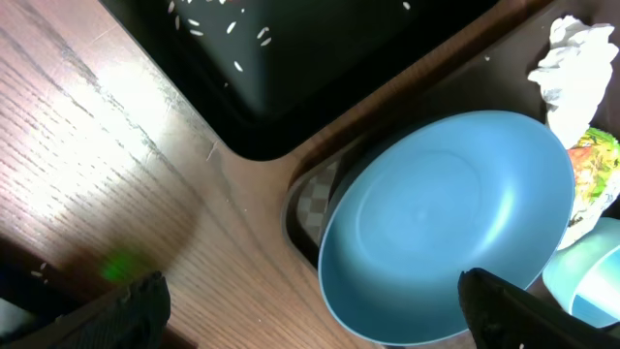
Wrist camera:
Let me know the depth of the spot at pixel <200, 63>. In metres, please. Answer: Looking through the camera, the spot at pixel <200, 63> is about 0.186 meters away.
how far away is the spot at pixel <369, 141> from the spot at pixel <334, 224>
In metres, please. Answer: The spot at pixel <334, 224> and the spot at pixel <369, 141> are 0.068 meters apart.
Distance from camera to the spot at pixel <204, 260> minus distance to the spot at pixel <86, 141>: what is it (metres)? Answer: From the viewpoint, the spot at pixel <204, 260> is farther than the spot at pixel <86, 141> by approximately 0.054 meters.
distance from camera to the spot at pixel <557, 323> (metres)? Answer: Seen from the camera, the spot at pixel <557, 323> lies at a depth of 0.063 meters.
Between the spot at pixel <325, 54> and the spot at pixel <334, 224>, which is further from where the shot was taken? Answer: Checking the spot at pixel <334, 224> against the spot at pixel <325, 54>, the farther from the camera turns out to be the spot at pixel <334, 224>.
